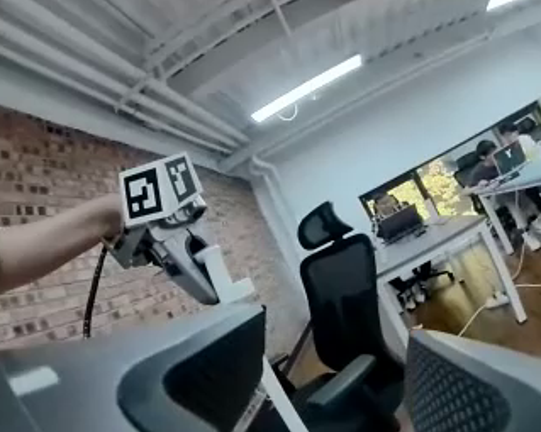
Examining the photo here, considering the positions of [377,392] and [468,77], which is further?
[468,77]

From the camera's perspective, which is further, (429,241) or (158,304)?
(158,304)

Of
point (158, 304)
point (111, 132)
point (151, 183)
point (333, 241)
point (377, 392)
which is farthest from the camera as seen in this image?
point (111, 132)

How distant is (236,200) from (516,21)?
15.117 feet

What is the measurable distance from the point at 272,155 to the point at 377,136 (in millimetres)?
1575

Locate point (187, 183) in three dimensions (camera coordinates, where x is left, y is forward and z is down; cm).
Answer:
(10.7, 33.3, -4.0)

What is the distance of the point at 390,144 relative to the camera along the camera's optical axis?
3.219 m

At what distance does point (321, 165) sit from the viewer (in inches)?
140.03

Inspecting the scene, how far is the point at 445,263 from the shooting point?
9.254 ft

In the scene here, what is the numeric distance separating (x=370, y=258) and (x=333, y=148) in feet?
9.406

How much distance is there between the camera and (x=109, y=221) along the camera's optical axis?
0.343 meters

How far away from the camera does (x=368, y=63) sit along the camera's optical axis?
2.736 m

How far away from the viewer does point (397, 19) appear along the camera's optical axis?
2249mm

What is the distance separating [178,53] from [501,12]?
4.146m

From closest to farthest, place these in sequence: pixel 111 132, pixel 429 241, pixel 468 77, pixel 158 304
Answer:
pixel 429 241 < pixel 158 304 < pixel 111 132 < pixel 468 77

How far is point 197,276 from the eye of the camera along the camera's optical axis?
0.324 metres

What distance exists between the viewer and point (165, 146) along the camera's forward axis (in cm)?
245.1

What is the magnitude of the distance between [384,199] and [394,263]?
1427 millimetres

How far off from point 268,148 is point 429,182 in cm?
232.8

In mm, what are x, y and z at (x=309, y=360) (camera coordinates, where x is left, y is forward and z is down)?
(-341, 2449, 1465)

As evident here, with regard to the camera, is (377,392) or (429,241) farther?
(429,241)

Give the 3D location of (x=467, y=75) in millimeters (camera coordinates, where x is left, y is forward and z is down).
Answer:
(-2850, 2736, -2088)

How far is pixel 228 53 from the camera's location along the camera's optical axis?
198.9 centimetres
